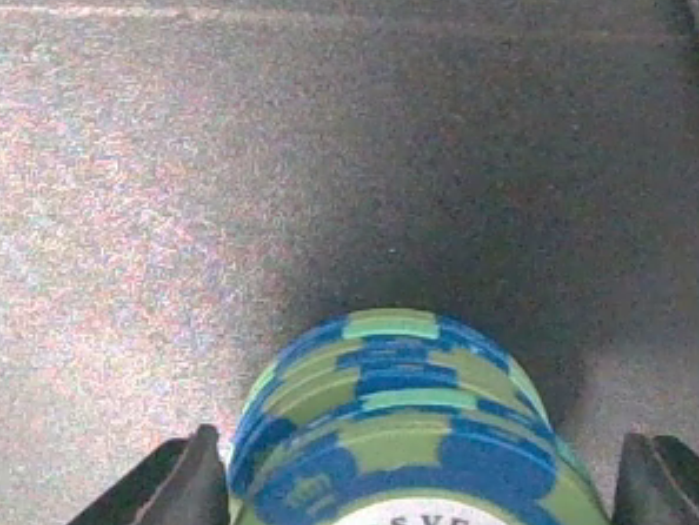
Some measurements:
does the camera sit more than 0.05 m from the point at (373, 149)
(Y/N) Y.
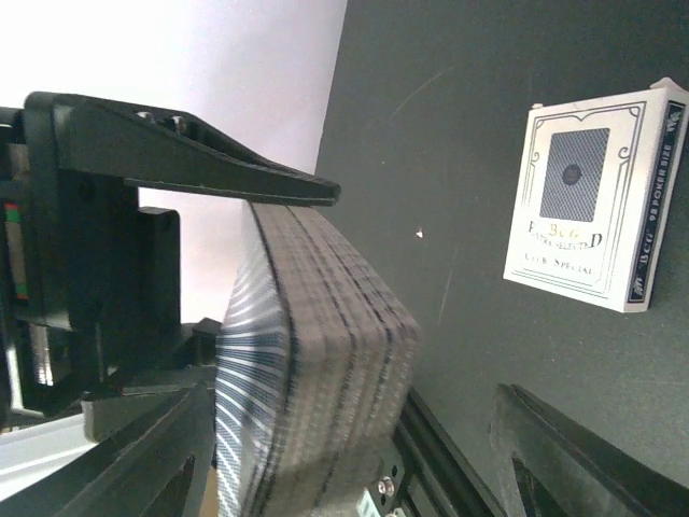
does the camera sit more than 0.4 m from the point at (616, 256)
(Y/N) N.
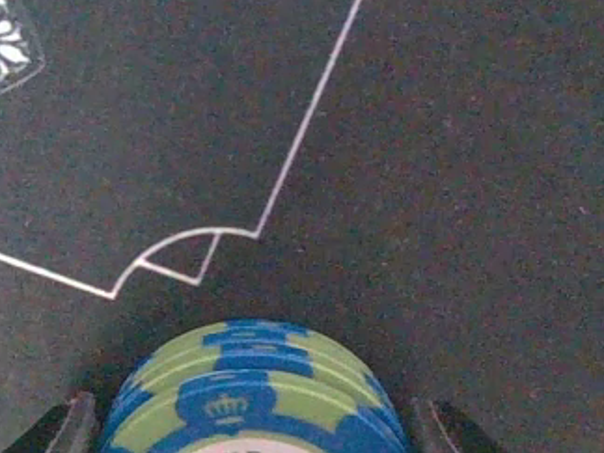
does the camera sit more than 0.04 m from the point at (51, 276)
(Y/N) Y.
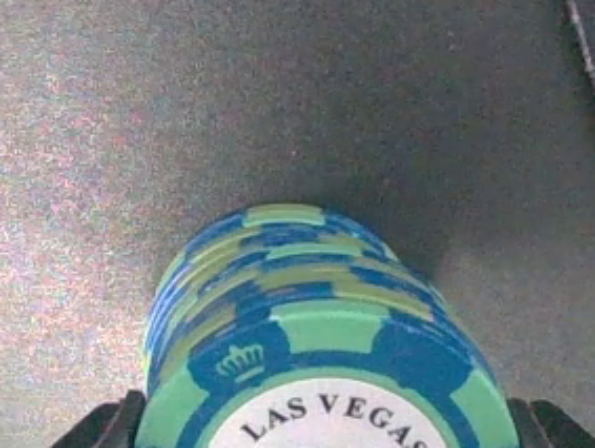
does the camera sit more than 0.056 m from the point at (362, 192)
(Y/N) Y.
